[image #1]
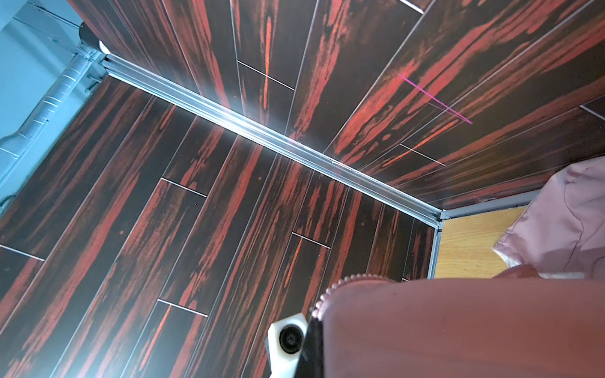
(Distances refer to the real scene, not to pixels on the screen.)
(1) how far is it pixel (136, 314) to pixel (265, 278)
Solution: Roughly 271 mm
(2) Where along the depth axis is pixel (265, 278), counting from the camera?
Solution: Roughly 624 mm
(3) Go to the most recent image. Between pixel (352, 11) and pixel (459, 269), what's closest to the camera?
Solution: Pixel (352, 11)
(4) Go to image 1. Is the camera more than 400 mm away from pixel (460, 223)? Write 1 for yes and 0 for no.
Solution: 1
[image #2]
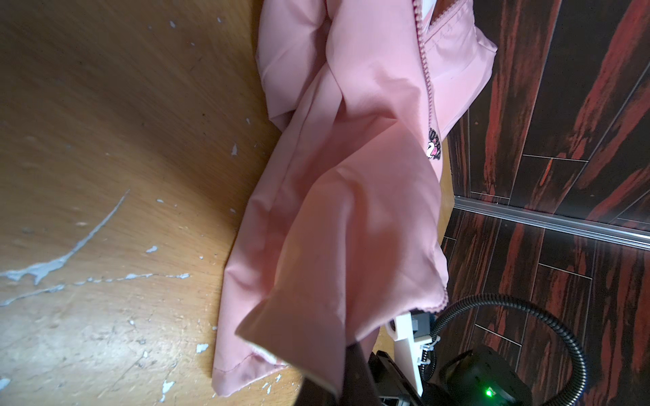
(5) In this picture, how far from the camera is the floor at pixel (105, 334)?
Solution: Roughly 117 mm
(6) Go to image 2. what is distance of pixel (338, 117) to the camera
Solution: Roughly 164 mm
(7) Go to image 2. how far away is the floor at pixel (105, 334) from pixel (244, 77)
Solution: Roughly 154 mm
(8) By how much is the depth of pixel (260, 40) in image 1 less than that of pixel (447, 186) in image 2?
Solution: 272 mm
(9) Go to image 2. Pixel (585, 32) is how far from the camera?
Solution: Roughly 313 mm
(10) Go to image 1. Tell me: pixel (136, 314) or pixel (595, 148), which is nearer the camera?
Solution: Pixel (595, 148)
